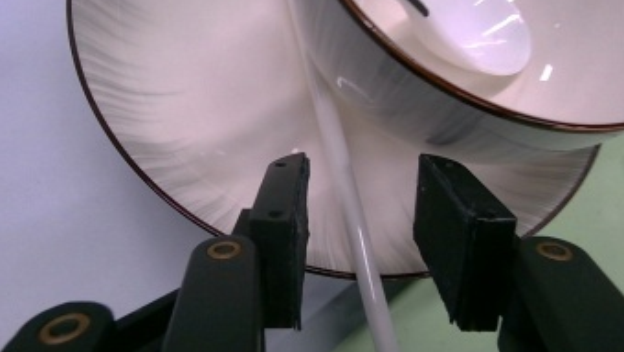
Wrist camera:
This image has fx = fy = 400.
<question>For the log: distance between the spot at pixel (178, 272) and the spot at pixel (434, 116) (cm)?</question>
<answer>9.3 cm</answer>
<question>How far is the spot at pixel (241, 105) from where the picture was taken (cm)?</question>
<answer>14.2 cm</answer>
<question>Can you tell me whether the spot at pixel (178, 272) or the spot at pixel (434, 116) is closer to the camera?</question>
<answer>The spot at pixel (434, 116)</answer>
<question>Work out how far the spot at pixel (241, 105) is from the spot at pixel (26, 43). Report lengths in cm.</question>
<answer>8.2 cm</answer>
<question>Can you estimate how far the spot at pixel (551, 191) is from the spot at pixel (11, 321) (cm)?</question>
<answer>16.9 cm</answer>
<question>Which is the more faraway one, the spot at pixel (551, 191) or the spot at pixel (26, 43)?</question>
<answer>The spot at pixel (26, 43)</answer>
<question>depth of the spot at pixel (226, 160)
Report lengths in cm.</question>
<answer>13.3 cm</answer>
